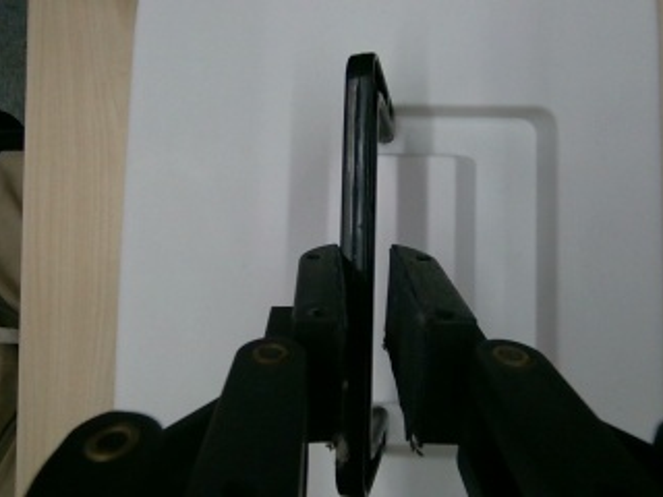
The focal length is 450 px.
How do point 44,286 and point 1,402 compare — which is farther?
point 1,402

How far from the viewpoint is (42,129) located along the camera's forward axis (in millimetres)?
302

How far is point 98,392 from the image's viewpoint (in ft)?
0.960

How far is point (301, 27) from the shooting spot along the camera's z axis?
0.588 feet

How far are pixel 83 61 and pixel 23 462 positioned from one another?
27.4 cm

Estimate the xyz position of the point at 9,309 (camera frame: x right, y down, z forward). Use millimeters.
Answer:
(-284, 54, 386)

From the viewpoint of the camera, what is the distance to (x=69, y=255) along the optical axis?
0.297 metres

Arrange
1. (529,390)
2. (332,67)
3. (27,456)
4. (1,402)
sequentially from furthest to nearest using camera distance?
(1,402), (27,456), (332,67), (529,390)

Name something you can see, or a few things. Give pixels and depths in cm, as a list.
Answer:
- lid [222, 208]: 18.6 cm
- black carry handle [359, 156]: 9.6 cm

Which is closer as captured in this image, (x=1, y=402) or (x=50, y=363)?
(x=50, y=363)

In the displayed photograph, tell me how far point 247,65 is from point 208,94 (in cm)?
2.0

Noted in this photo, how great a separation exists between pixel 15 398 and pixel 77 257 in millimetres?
180

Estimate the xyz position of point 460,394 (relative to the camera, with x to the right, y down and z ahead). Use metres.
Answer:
(0.022, 0.025, 0.077)

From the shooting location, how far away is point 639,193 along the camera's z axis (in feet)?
0.560

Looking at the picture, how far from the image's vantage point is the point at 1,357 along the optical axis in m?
0.370

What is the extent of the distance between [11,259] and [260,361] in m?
0.407

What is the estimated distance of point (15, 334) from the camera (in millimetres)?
380

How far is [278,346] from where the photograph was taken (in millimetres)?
71
